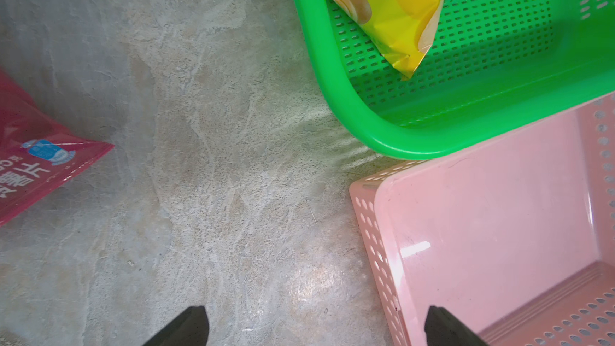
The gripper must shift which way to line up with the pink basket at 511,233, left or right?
Right.
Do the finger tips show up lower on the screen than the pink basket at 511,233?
Yes.
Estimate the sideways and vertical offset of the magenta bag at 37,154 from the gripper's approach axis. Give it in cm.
Left 15.6 cm, then up 4.0 cm.
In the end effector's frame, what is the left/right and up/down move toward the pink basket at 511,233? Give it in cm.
Right 22.5 cm, then down 9.0 cm.
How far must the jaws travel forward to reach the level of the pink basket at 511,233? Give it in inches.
6.2 in.
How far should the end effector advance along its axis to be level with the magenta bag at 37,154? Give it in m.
0.061 m.
